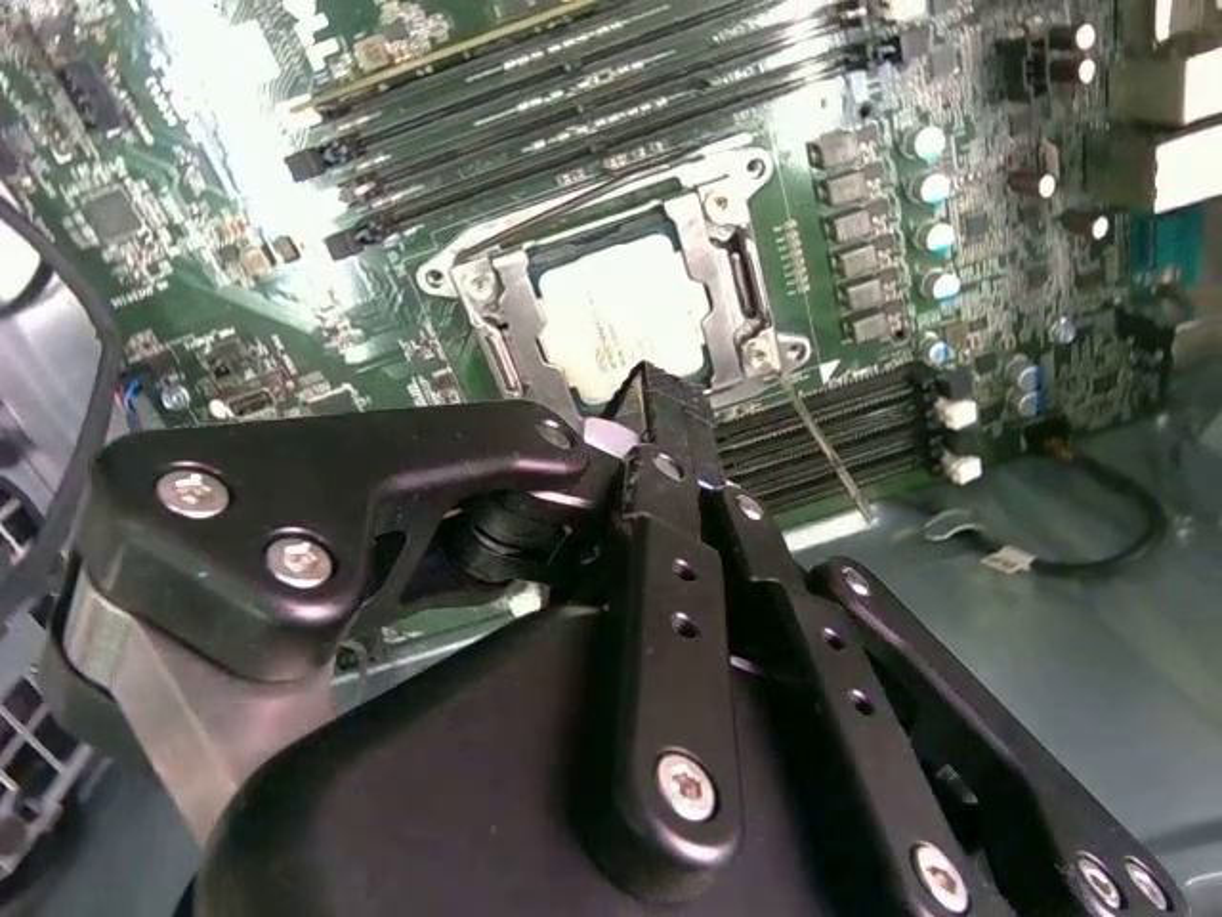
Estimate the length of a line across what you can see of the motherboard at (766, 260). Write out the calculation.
Physical size ≈ 32.0 cm
Edge pixels: (79, 260), (1194, 260)
Apparent size = 1194 - 79 = 1115 px
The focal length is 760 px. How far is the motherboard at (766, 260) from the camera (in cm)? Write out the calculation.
Distance = focal length · physical size / apparent size = 760 · 32.0 / 1115 = 21.8 cm
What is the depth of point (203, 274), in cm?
21.3
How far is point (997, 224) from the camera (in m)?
0.220
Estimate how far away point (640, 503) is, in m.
0.112
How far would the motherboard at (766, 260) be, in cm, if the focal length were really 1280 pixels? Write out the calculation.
Distance = focal length · physical size / apparent size = 1280 · 32.0 / 1115 = 36.7 cm
